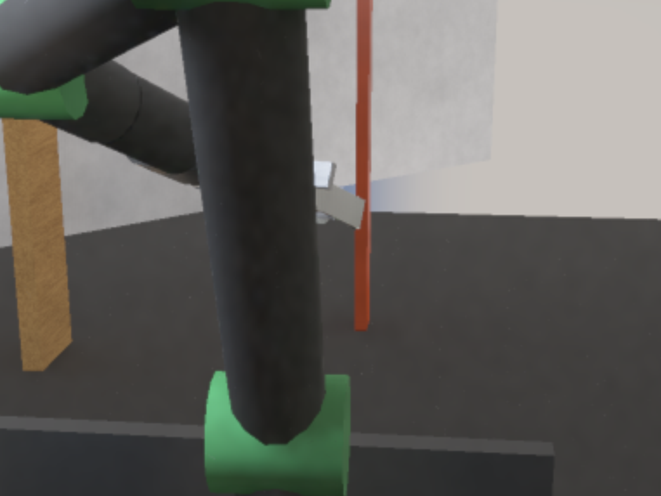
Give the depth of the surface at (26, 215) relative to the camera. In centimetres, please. 281.4 cm
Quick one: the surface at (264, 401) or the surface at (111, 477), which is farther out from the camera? The surface at (111, 477)
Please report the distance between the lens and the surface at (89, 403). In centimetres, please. 272.2 cm
